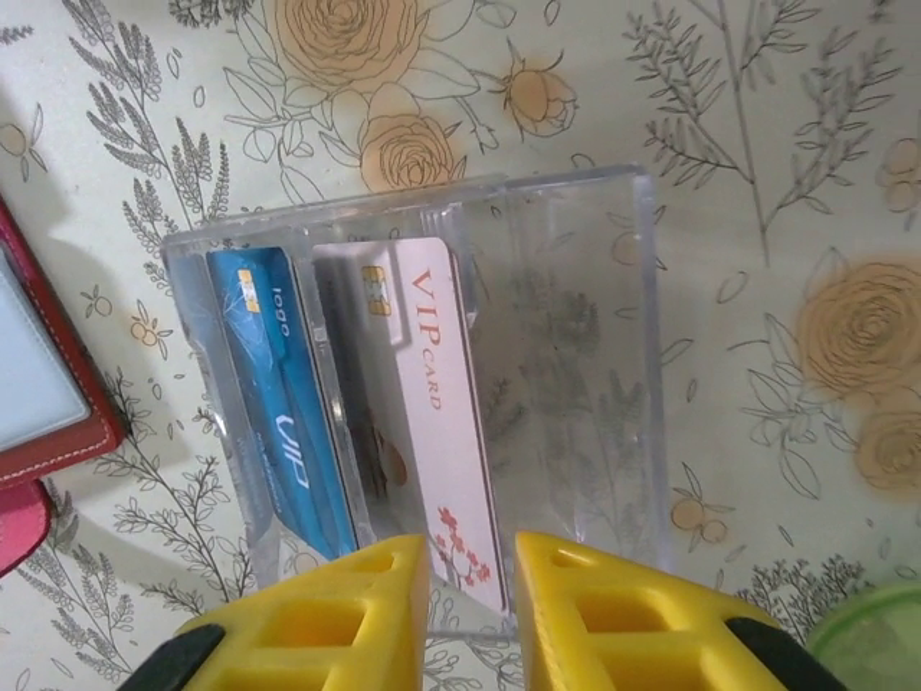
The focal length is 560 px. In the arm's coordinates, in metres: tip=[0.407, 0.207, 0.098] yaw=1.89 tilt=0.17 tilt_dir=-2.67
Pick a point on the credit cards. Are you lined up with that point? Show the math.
Credit cards: pixel (439, 403)
Going straight down, the gripper lands at: (473, 479)
Offset right in the image ~ -0.007 m
Offset up in the image ~ 0.015 m
Image right, in the arm's axes = (cos(yaw), sin(yaw)) = (cos(1.89), sin(1.89)) = (-0.314, 0.949)
Image up, in the arm's axes = (-sin(yaw), cos(yaw)) = (-0.949, -0.314)
Move = offset right * image right + offset up * image up = -0.007 * (-0.314, 0.949) + 0.015 * (-0.949, -0.314) = (-0.012, -0.011) m
Goal = tip + move = (0.407, 0.207) + (-0.012, -0.011) = (0.395, 0.196) m
Distance to move = sqrt((-0.012)**2 + (-0.011)**2) = 0.016 m
Lined up (within 0.02 m)? 0.016 < 0.02, so yes
